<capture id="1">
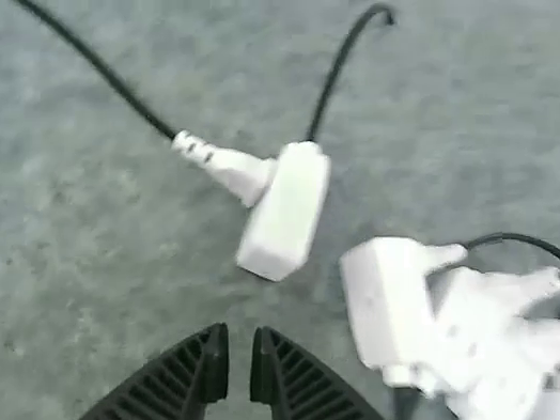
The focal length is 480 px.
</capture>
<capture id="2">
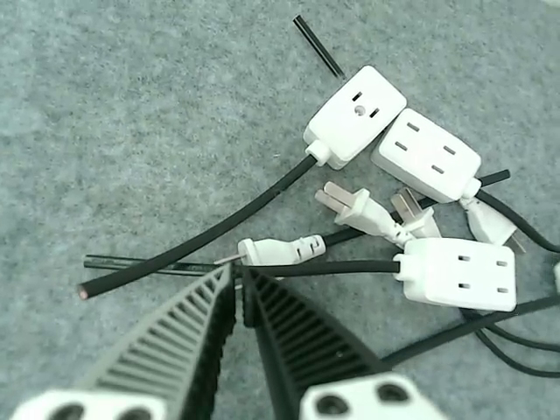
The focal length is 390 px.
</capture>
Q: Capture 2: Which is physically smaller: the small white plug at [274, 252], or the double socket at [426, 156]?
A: The small white plug.
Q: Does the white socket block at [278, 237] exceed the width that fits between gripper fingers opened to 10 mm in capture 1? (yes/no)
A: Yes.
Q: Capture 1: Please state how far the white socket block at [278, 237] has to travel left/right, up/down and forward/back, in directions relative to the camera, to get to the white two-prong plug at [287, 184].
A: Right: 3 mm / up: 19 mm / forward: 1 mm.
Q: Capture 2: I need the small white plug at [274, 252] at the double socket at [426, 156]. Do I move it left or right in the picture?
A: Right.
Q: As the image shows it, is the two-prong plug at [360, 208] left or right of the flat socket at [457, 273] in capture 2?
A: Left.
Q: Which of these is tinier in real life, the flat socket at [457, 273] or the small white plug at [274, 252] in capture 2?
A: The small white plug.
